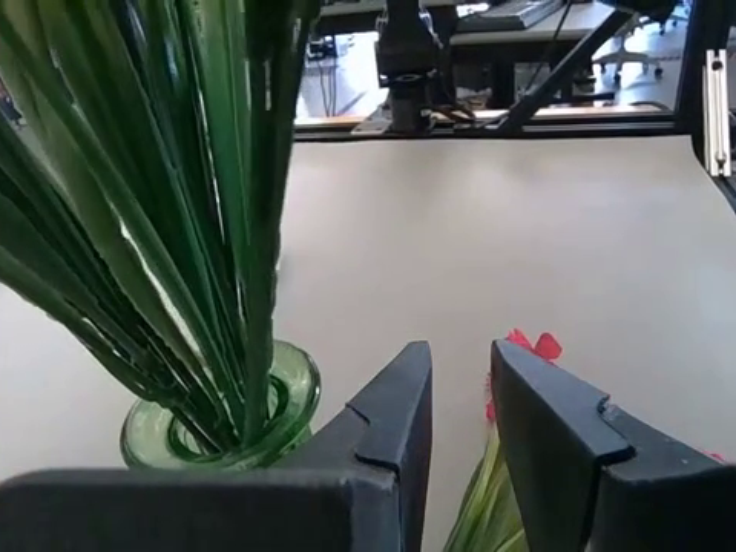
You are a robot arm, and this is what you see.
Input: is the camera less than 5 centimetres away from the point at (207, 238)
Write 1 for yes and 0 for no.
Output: 0
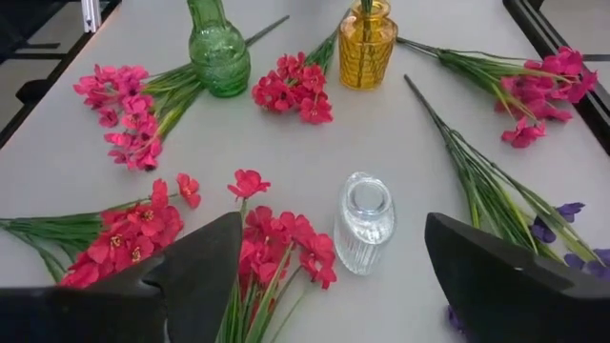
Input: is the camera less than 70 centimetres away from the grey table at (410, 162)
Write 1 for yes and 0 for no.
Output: 1
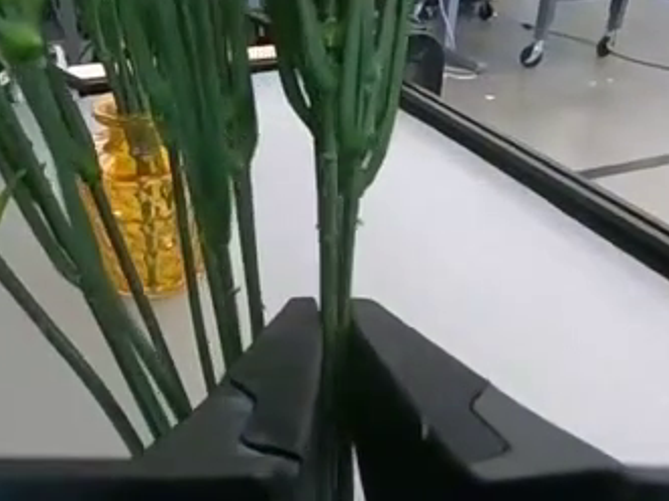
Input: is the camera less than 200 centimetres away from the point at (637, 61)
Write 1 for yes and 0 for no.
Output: 0
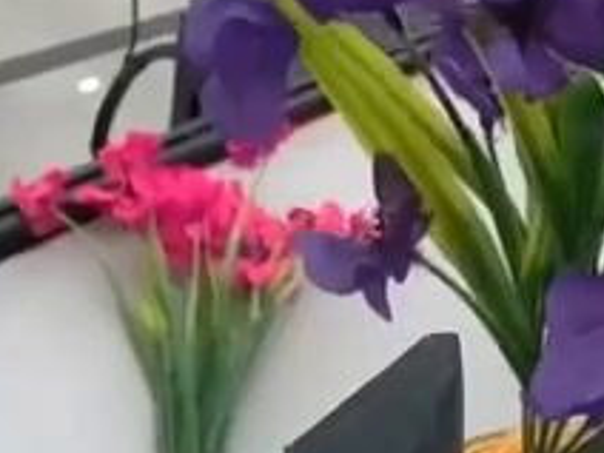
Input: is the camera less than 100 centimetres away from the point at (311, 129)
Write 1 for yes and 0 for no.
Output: 1
